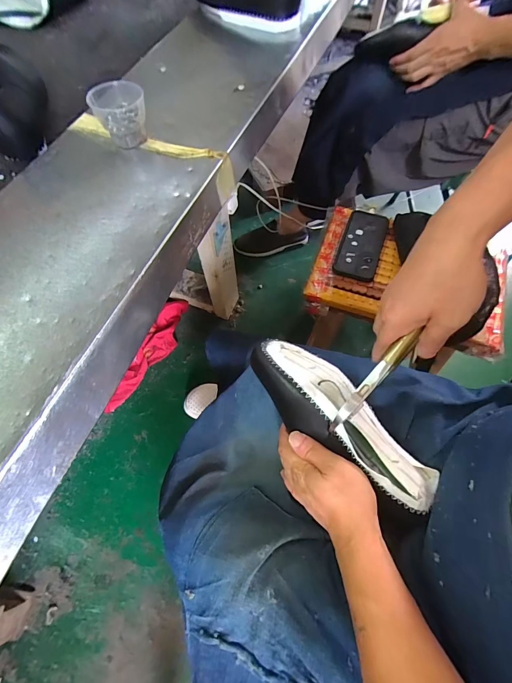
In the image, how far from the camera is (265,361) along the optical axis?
0.37m

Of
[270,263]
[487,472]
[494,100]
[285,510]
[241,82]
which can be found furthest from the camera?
[270,263]

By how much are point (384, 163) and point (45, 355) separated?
0.87m

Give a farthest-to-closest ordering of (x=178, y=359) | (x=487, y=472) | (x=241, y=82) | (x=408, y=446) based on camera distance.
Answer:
(x=178, y=359) → (x=241, y=82) → (x=408, y=446) → (x=487, y=472)

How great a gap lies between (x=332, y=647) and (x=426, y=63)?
102.0cm

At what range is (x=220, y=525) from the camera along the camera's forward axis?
1.300 ft

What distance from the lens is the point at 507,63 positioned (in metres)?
0.65

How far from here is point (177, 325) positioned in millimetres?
1077

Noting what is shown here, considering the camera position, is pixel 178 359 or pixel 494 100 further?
pixel 178 359

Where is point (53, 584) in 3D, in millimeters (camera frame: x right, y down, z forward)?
(-511, 615, 800)

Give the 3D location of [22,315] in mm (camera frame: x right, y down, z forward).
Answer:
(-229, -26, 311)

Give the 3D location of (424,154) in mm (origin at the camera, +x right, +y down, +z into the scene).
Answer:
(397, -439, 745)

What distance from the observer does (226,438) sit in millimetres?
469

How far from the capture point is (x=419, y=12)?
2.191 ft

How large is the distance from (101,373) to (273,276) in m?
0.98

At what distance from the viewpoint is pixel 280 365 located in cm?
36.7

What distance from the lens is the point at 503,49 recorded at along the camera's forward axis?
0.63 metres

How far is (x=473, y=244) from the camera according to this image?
24.2 cm

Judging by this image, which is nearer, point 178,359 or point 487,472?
point 487,472

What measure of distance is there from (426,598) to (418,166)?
91.1 centimetres

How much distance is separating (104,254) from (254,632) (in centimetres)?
42.9

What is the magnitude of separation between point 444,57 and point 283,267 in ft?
2.31
